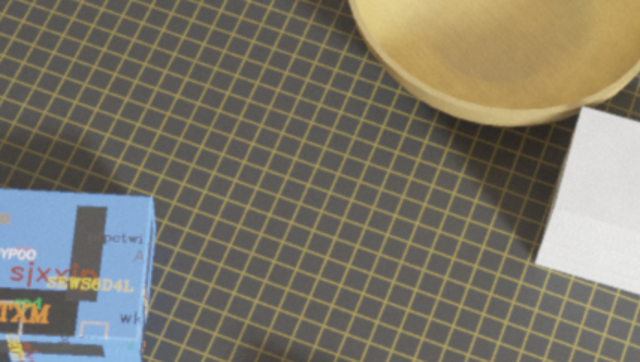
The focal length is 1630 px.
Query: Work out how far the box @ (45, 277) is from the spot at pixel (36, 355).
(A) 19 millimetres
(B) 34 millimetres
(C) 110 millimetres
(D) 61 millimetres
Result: (B)
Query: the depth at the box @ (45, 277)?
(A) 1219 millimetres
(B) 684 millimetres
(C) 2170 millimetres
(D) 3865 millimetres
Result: (B)
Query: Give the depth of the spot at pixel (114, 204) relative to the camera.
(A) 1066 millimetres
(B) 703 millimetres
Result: (B)
